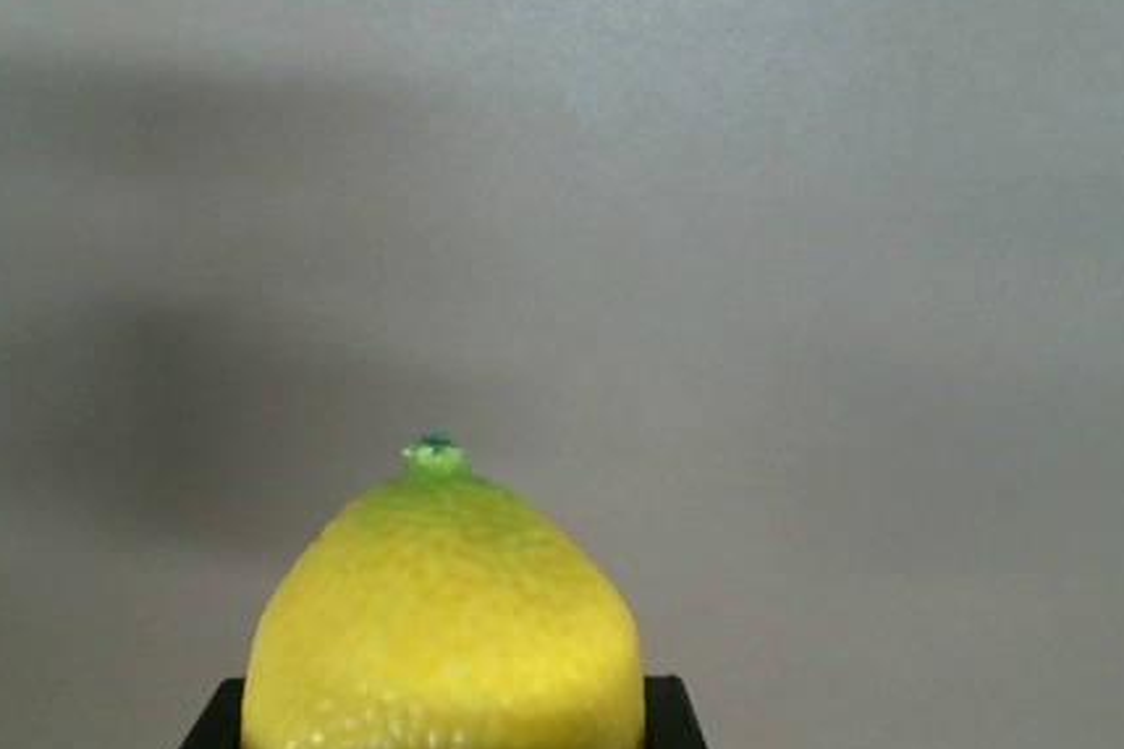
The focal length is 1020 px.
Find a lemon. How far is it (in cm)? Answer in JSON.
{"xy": [441, 734], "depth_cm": 12.2}
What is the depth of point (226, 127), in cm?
30.3
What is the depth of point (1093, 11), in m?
0.318
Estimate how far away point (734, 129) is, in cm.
31.8
